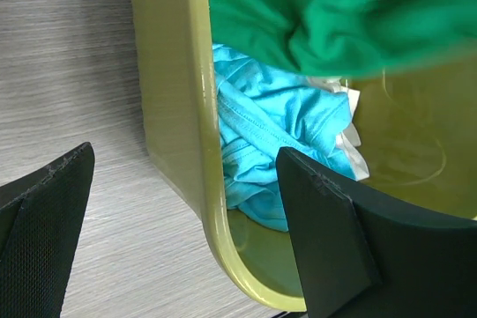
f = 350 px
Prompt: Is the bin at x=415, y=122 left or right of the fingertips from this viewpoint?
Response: Right.

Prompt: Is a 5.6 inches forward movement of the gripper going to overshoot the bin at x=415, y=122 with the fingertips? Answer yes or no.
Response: Yes.

